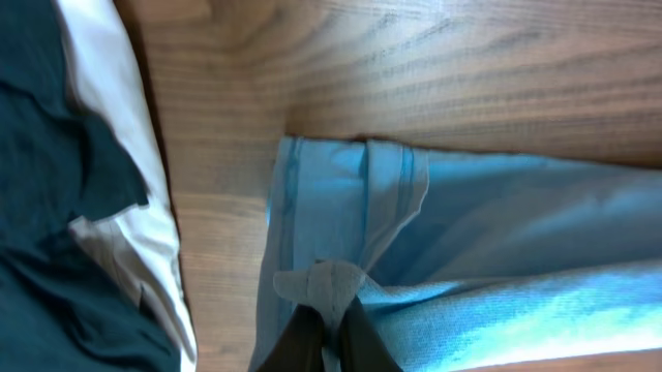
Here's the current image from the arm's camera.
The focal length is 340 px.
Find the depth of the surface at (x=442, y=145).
222 mm
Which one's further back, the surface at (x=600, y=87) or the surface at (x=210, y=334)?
The surface at (x=210, y=334)
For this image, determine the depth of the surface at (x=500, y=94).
207 mm
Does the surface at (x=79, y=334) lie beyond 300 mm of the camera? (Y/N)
N
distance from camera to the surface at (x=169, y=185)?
232 mm
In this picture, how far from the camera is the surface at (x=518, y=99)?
208 mm
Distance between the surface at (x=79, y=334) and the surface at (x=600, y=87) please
365 mm
